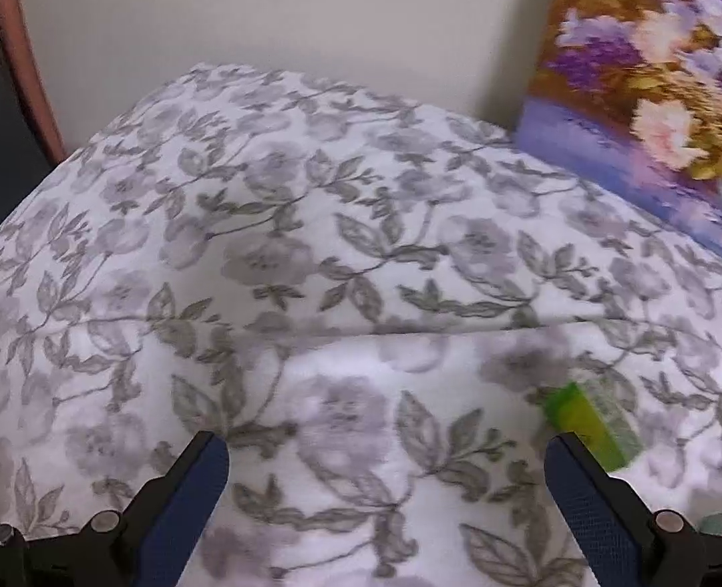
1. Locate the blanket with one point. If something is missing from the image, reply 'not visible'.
<252, 265>
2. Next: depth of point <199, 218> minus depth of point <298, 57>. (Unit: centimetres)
about -16.6 centimeters
